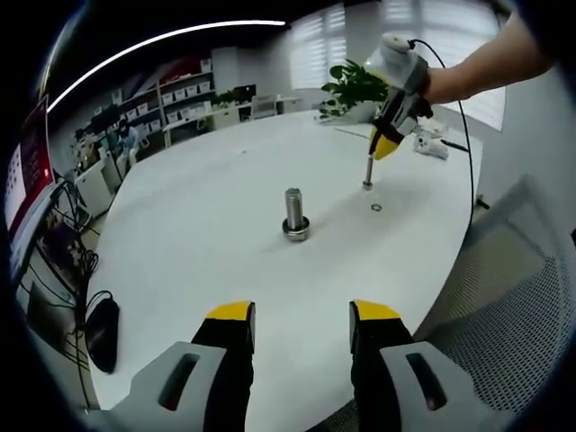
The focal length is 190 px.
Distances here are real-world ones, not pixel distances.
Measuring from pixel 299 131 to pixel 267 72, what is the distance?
4.806 metres

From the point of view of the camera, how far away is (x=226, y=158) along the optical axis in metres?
0.525

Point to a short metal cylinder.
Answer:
(368, 171)

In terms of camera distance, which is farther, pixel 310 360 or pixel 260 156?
pixel 260 156

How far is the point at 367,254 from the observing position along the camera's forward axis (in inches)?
8.93

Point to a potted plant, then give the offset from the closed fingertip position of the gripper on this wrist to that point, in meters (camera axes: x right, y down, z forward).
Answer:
(355, 85), offset (0.280, -0.721, 0.629)

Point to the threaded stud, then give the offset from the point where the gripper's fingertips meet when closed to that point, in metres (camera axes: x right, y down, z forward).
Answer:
(295,212), offset (-0.002, -0.058, 0.106)

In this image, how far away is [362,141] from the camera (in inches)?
23.40

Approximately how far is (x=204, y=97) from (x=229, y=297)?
18.018ft

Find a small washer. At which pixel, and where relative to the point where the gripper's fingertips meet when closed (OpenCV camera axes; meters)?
(376, 208), offset (0.130, -0.068, 0.173)

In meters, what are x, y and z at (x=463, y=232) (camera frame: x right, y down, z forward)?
(0.279, 0.023, 0.236)

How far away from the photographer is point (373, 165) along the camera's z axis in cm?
43.5

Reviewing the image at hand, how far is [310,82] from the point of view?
3076 millimetres

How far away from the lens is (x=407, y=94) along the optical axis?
0.632 feet

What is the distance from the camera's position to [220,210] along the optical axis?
318 mm

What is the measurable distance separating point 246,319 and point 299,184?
309mm

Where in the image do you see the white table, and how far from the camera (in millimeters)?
[199,224], 290 millimeters

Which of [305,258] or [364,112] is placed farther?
[364,112]

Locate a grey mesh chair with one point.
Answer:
[505,306]

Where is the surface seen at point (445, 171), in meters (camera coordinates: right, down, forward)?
(0.426, -0.139, 0.423)

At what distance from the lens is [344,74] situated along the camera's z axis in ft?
2.479

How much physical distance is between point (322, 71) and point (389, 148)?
3.585m

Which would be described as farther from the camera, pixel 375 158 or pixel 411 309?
pixel 375 158
